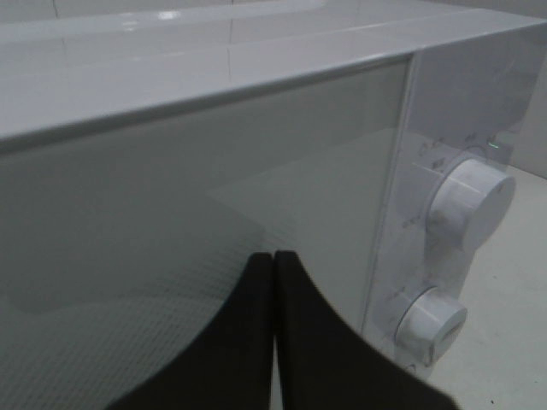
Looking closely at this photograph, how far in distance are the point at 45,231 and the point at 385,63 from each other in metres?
0.10

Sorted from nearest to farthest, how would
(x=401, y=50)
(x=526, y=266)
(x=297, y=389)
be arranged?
(x=297, y=389) < (x=401, y=50) < (x=526, y=266)

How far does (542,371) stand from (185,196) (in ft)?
1.11

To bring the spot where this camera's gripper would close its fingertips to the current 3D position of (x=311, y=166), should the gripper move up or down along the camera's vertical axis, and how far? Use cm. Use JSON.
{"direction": "up", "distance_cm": 3.8}

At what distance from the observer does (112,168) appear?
3.36 inches

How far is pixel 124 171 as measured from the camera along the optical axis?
87 mm

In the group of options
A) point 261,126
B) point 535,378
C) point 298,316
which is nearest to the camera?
point 298,316

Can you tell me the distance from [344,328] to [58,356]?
0.07m

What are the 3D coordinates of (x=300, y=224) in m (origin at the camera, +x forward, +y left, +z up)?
(0.131, -0.009, -0.012)

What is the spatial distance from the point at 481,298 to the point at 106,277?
375mm

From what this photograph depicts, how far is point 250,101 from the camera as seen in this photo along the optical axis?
0.327ft

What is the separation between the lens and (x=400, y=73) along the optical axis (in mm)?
130

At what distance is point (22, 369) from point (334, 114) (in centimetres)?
9.7

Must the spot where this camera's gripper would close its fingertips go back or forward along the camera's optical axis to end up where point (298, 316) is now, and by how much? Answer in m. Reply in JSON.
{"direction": "back", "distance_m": 0.037}

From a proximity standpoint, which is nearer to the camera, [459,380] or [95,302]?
[95,302]

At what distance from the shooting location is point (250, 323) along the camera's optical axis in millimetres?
82

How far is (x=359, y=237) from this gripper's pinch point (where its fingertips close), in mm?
51

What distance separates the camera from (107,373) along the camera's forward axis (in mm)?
107

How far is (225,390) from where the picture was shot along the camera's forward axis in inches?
2.38

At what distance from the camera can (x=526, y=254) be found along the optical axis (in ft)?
1.43

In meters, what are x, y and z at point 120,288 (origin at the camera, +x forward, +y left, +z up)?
(0.098, 0.035, -0.024)

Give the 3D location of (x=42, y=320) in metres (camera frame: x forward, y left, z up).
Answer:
(0.089, 0.048, -0.028)

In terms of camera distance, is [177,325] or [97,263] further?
[177,325]

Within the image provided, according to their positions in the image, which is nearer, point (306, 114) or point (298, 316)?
point (298, 316)

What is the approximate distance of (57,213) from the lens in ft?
0.27

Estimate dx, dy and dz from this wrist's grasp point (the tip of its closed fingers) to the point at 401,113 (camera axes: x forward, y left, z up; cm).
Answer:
(1.9, -4.3, 5.6)

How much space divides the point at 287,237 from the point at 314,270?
0.03 meters
